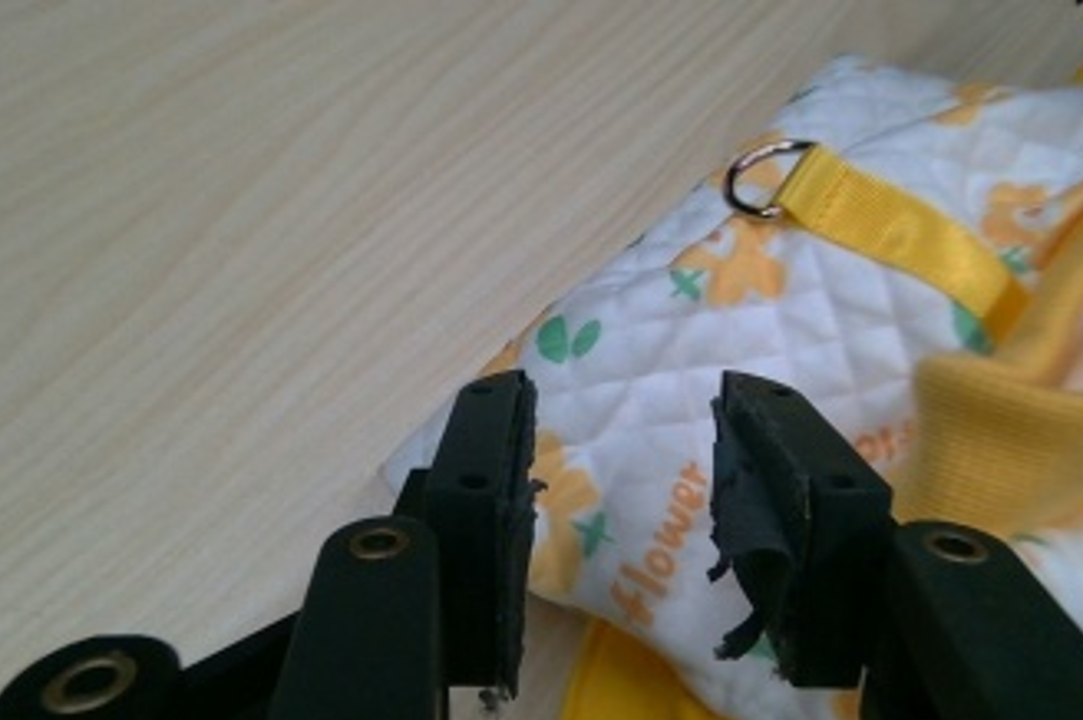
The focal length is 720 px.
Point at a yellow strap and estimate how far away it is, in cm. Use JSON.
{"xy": [840, 203], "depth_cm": 15.2}
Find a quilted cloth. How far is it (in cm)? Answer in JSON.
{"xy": [734, 292], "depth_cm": 14.6}
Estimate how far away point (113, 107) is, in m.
0.230
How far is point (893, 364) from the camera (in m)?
0.141
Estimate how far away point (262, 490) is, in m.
0.168
